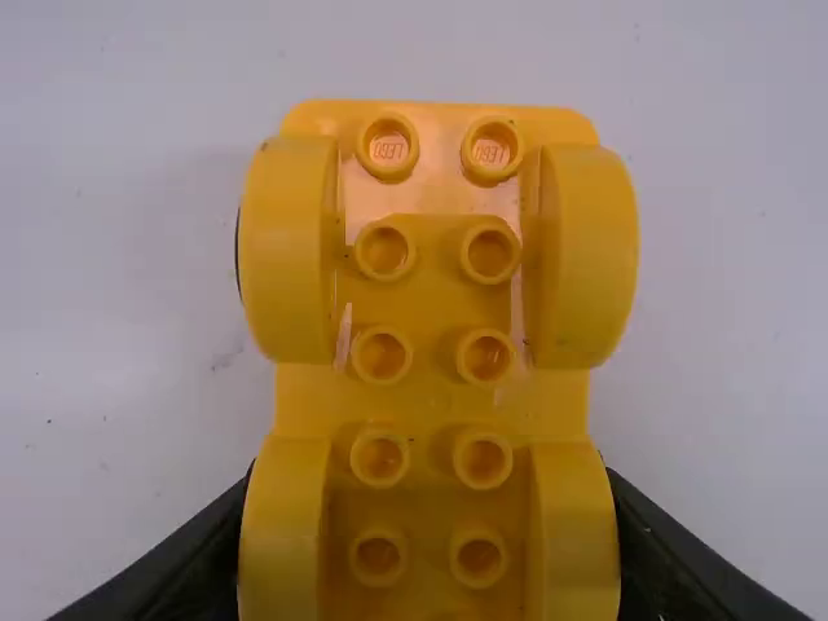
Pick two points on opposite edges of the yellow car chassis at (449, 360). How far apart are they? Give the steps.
Physical size ≈ 5.0 cm
Edges: (272, 360), (604, 360)
Apparent size = 604 − 272 = 332 px
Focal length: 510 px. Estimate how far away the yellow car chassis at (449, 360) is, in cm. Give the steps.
Distance from the camera = focal length × physical size / apparent size = 510 × 5.0 / 332 = 7.7 cm
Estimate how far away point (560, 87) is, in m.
0.117
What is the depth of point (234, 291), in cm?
12.1
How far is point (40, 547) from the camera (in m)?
0.125
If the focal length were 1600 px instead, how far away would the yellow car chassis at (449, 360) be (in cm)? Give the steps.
Distance from the camera = focal length × physical size / apparent size = 1600 × 5.0 / 332 = 24.1 cm
